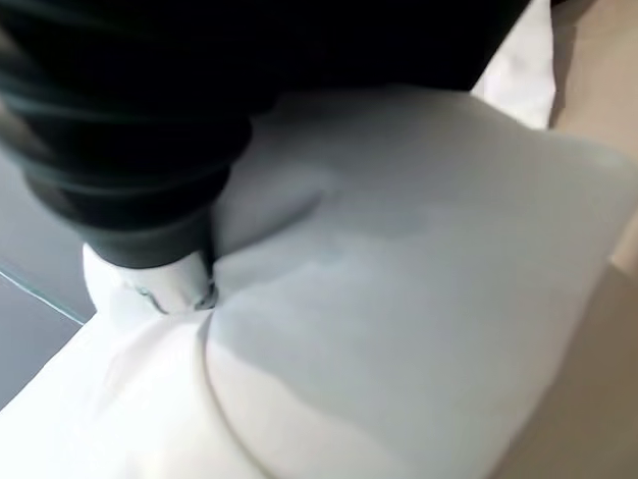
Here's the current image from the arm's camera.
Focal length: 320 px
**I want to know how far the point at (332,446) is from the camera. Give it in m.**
0.08 m.

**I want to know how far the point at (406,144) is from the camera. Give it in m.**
0.10 m.

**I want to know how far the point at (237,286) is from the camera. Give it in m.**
0.10 m.

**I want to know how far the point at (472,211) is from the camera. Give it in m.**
0.10 m.

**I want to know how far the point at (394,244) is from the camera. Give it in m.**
0.10 m.

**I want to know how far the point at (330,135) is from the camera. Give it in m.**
0.10 m.

